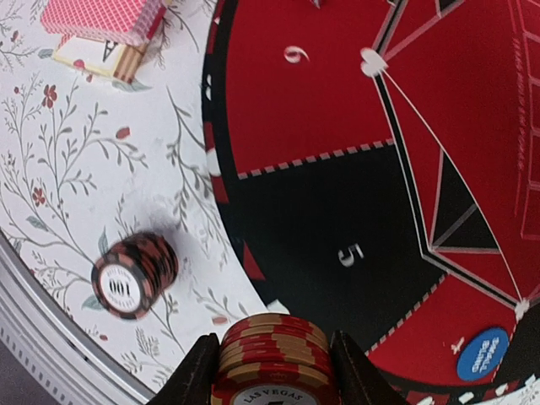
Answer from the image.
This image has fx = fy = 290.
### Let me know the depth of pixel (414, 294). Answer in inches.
6.1 in

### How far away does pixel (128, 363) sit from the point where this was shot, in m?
0.183 m

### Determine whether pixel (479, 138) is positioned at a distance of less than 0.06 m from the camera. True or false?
False

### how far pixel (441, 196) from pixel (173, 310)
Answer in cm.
18.1 cm

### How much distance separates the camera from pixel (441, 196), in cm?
14.7 cm

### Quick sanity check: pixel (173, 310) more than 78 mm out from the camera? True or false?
True

